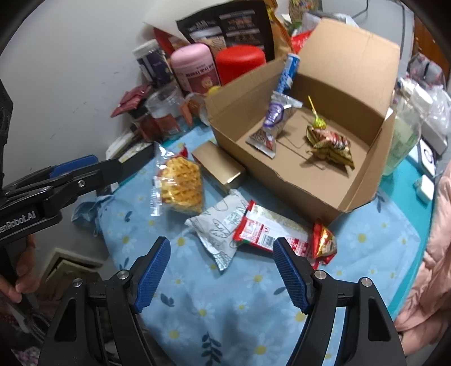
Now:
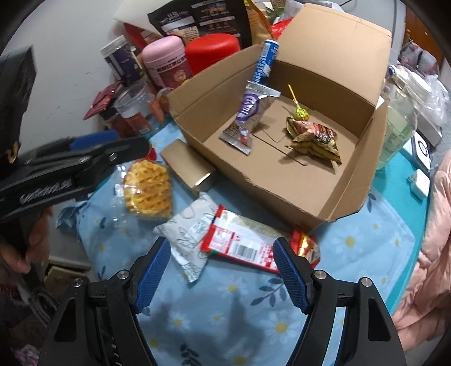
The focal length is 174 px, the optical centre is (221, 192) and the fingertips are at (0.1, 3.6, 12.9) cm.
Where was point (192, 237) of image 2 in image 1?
[225, 227]
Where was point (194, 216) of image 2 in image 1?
[228, 209]
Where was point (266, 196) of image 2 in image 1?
[293, 192]
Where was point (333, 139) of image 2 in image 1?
[347, 147]
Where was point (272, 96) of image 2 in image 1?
[295, 107]
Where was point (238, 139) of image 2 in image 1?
[264, 143]
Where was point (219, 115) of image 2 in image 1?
[247, 121]
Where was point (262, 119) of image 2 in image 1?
[285, 127]
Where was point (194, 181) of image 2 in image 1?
[226, 179]
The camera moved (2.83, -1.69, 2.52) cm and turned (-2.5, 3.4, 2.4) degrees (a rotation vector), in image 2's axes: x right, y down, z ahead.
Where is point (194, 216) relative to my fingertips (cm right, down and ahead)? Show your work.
In image 1: (228, 209)
Lens distortion: small
Without the rotation = (228, 209) rotated by (2.5, -3.4, -2.4) degrees = (218, 201)
Disparity in x = 218 − 194 = 24 px
Pixels from centre = 218 − 221 = -3 px
Depth = (focal length × move right − pixels from centre × move ahead) / disparity = (174 × 2.83 − (-3) × 2.52) / 24 = (492.42 − (-7.56)) / 24 = 499.98 / 24 = 20.8 cm
Right of the camera = (x − centre x) × depth / focal length = (194 − 221) × 20.8 / 174 = -3.2 cm
Down from the camera = (y − centre y) × depth / focal length = (216 − 192) × 20.8 / 174 = 2.9 cm
Offset = (right, down, depth) − fingertips = (-3.2, 2.9, 20.8) − (0.1, 3.6, 12.9) = (-3.3, -0.7, 7.9) cm
Between the fingers? no
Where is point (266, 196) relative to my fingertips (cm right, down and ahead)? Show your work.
In image 1: (293, 192)
Lens distortion: too large to triangulate
Depth by eye ≈ 18.1 cm
Right of the camera = (x − centre x) × depth / focal length = (266 − 221) × 18.1 / 174 = 4.7 cm
Down from the camera = (y − centre y) × depth / focal length = (196 − 192) × 18.1 / 174 = 0.4 cm
Offset = (right, down, depth) − fingertips = (4.7, 0.4, 18.1) − (0.1, 3.6, 12.9) = (4.6, -3.2, 5.2) cm
Between the fingers? no
